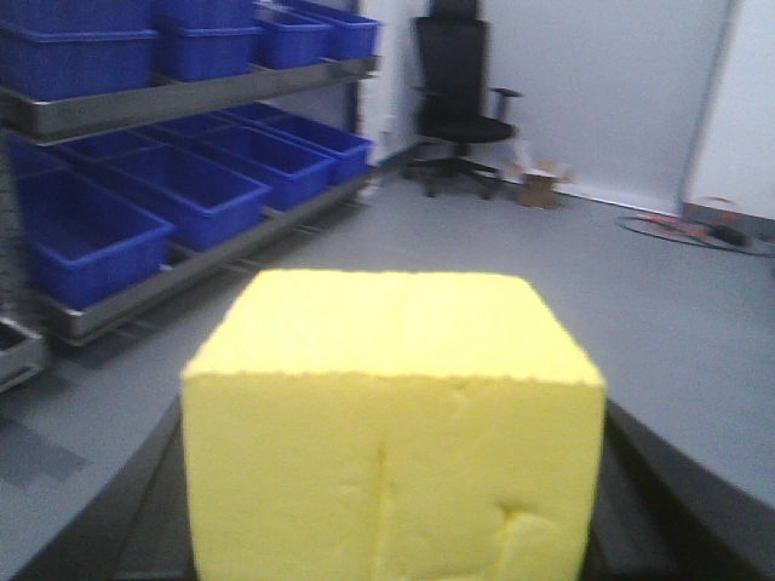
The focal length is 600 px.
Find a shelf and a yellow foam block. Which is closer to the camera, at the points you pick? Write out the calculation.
Shelf: pixel (183, 102), depth ≈ 177.8 cm
Yellow foam block: pixel (394, 424), depth ≈ 7.7 cm
Compare the depths: 7.7 < 177.8
Closer to the camera: yellow foam block
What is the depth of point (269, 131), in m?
2.929
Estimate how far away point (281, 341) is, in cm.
8.3
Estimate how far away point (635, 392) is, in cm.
184.4
